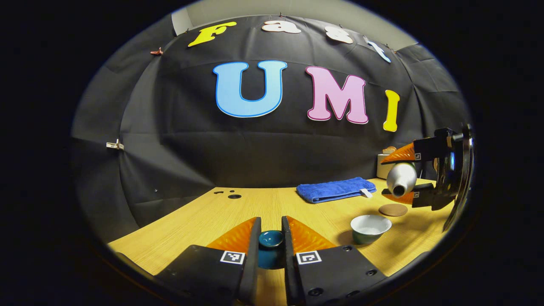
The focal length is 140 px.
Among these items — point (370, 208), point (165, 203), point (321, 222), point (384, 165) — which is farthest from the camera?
point (384, 165)

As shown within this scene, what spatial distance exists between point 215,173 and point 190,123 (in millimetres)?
302

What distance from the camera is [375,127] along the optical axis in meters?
0.62

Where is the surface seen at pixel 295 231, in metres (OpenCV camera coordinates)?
(0.021, 0.076, 0.102)

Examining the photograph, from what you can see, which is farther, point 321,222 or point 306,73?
point 306,73

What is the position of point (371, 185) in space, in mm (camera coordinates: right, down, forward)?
(455, 153, 486)

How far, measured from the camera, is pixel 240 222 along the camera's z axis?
0.31m

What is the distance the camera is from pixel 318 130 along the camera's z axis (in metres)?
0.60

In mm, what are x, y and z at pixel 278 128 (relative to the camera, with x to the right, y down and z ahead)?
(30, -135, 588)

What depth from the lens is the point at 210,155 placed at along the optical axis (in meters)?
0.59

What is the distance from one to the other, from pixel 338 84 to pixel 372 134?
382mm

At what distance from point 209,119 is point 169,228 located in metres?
0.51

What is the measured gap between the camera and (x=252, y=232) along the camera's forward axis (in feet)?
0.34

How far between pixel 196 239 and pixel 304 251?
246mm

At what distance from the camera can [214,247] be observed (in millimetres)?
71

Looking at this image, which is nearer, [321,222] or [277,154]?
[321,222]

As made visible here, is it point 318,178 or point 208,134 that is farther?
point 318,178

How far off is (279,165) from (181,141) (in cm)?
49.2

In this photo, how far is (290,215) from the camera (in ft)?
1.17

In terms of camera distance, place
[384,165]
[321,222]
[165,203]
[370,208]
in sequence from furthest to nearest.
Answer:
[384,165] → [165,203] → [370,208] → [321,222]

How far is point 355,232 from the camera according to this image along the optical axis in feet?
0.55

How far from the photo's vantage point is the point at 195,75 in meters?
0.47

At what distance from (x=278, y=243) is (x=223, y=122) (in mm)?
568
